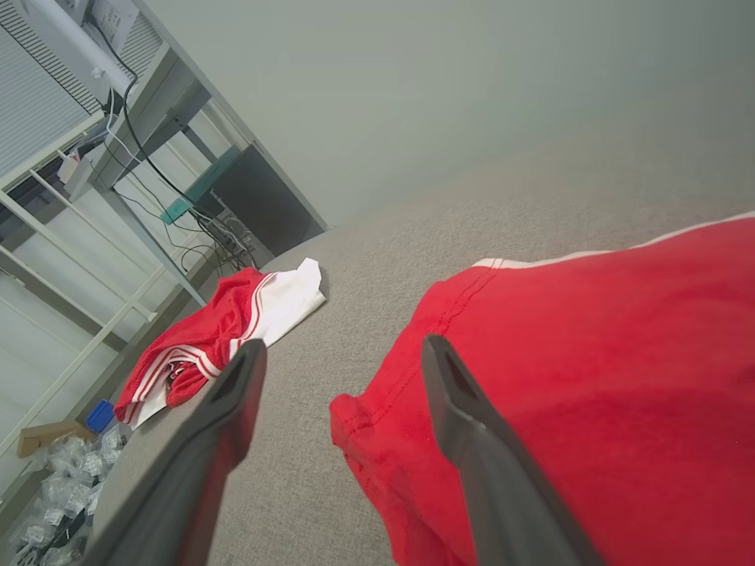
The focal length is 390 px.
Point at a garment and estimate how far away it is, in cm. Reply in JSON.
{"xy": [261, 303], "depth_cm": 44.8}
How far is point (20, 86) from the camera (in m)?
2.014
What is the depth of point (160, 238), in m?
2.471
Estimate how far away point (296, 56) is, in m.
0.672
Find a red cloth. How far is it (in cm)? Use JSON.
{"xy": [652, 352], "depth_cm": 11.5}
